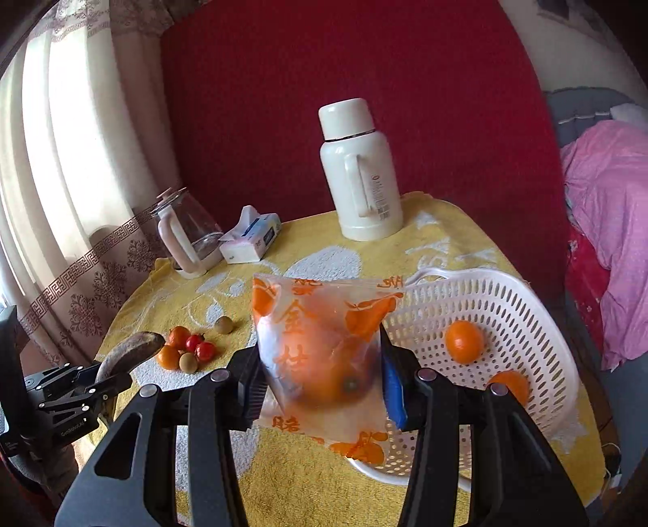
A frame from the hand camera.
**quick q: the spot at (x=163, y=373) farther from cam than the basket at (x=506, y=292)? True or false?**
true

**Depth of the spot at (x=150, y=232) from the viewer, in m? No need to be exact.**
0.85

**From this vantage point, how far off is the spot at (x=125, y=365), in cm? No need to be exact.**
17

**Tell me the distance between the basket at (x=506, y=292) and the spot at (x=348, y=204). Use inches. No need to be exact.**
12

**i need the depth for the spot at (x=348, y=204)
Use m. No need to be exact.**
0.41

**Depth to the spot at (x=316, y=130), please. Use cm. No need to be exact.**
85

